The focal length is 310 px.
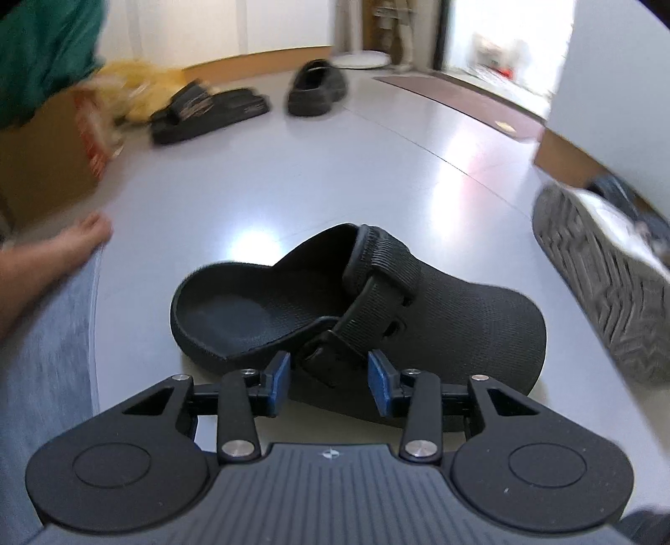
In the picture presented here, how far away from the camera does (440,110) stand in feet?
2.263

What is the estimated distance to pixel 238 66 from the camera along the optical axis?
85.6 centimetres

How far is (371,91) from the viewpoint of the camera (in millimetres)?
766

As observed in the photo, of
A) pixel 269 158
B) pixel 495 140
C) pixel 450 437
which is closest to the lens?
pixel 450 437

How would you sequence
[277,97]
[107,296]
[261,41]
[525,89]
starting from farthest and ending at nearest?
[525,89] > [261,41] > [277,97] > [107,296]

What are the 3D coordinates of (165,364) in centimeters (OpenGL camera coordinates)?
(-14.3, -6.8, -23.1)

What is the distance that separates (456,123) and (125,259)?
2.350 feet

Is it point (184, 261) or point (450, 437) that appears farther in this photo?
point (184, 261)

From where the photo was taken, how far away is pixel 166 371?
22.7 centimetres

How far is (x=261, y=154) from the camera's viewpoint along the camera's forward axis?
47.0cm

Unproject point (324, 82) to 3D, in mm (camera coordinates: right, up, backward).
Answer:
(-18, 440, -571)

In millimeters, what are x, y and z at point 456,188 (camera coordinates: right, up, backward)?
(183, 144, -420)

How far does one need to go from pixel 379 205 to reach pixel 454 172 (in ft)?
0.577

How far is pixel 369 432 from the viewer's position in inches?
8.04

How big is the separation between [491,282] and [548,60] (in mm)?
2394

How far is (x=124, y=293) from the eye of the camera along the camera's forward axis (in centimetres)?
27.9

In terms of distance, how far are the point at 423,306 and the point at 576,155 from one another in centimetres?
55.3

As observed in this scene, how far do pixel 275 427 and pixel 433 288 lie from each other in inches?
5.71

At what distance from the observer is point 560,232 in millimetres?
304

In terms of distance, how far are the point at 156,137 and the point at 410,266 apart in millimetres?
599

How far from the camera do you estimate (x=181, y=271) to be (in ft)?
0.984

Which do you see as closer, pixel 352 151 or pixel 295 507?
pixel 295 507

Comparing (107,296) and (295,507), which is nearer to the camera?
(295,507)
